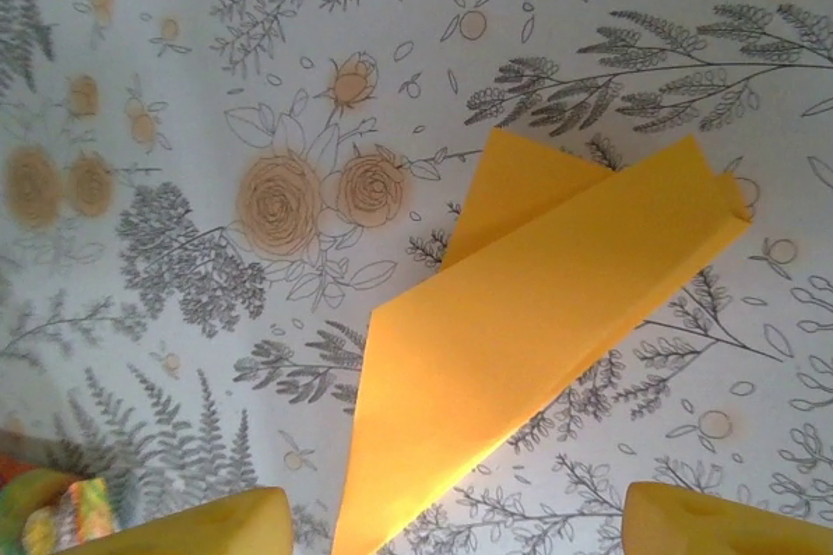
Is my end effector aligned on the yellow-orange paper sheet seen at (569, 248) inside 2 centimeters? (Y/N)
N
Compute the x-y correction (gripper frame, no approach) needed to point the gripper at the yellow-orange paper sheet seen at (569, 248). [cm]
3.0 centimeters to the right and 2.4 centimeters up
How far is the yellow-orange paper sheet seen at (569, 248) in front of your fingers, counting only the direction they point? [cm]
6.7 centimeters
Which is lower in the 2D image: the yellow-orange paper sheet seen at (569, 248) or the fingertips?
the fingertips
